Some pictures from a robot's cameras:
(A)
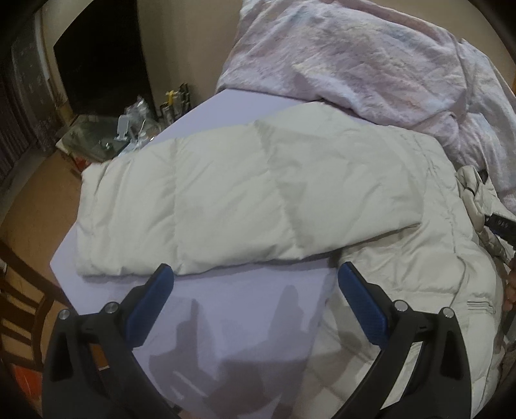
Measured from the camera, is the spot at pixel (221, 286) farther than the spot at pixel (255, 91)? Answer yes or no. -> no
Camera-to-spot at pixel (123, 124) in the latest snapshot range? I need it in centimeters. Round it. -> 57 centimeters
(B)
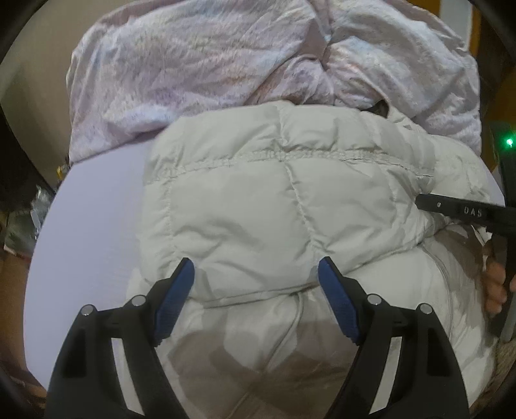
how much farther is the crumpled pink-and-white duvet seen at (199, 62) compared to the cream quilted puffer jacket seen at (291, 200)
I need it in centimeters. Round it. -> 11 centimeters
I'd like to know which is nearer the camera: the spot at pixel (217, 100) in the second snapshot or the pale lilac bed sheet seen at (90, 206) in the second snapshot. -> the pale lilac bed sheet seen at (90, 206) in the second snapshot
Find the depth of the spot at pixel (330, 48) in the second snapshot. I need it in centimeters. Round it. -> 27 centimeters
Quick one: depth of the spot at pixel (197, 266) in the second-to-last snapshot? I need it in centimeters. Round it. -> 15 centimeters
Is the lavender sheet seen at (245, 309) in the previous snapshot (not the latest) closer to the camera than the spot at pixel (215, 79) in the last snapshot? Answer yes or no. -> yes
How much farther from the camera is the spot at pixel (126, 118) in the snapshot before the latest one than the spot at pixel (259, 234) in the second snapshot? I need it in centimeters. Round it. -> 43 centimeters
